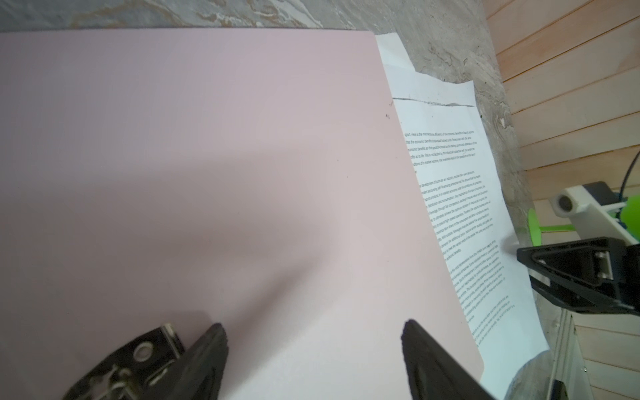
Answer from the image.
To slide the files until it touches the folder, which way, left or right, must the files be pushed as seen in the image?
A: left
B: right
=> A
Which of the files or the folder would a ball rolled straight from the camera at constant speed hit first, if aimed at each in turn?
A: the folder
B: the files
=> A
Suppose a pointer is wrongly resting on the folder instead of the files. To fix it, should it slide right or left in the picture?
A: right
B: left
=> A
Suppose the files and the folder were shifted, keeping their distances from the camera, so it looked straight through both. Which would be in front, the files or the folder?
A: the files
B: the folder
=> B
